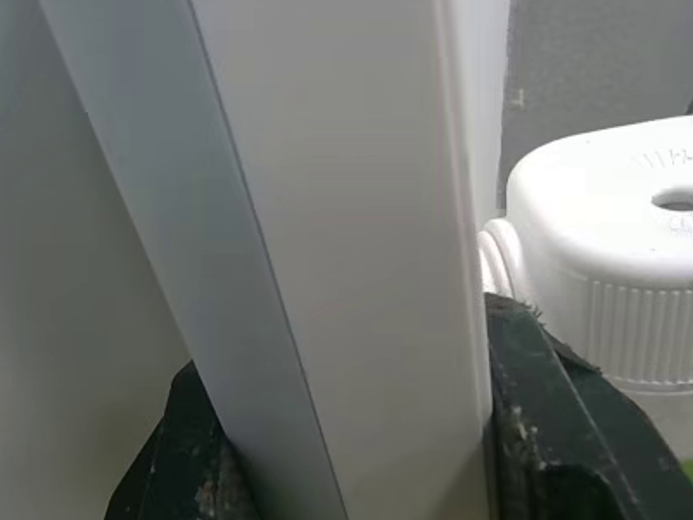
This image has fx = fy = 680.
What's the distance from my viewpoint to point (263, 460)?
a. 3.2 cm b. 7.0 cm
b.
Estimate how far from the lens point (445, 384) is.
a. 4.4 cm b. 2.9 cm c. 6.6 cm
c.
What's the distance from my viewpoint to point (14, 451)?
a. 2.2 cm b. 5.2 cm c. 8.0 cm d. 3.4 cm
c.
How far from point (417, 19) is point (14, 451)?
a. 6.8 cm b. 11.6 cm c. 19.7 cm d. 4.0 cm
a.
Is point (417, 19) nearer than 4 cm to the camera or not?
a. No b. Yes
a.
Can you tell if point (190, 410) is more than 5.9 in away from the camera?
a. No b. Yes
a.
